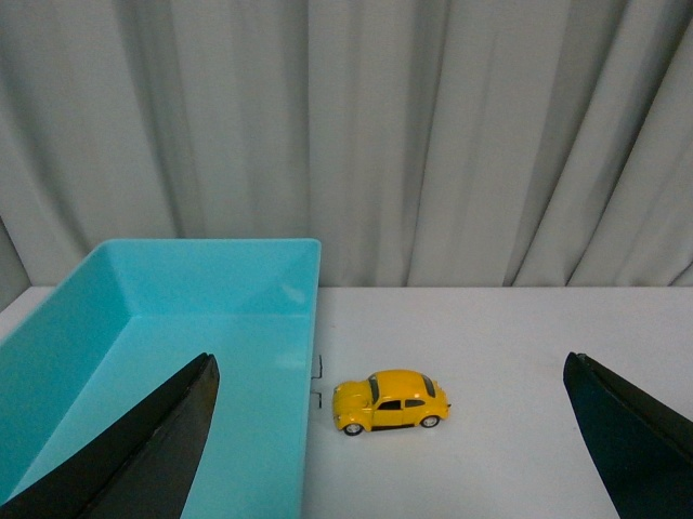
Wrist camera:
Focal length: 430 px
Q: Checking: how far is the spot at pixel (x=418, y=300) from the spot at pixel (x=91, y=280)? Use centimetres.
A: 37.6 centimetres
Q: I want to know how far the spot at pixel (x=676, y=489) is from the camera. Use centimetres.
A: 7.1 centimetres
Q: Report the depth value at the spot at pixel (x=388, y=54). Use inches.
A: 16.2 inches
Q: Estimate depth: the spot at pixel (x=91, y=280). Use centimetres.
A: 43.5 centimetres
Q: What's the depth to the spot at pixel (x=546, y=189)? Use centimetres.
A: 51.4 centimetres
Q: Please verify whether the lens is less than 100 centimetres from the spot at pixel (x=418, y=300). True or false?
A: true
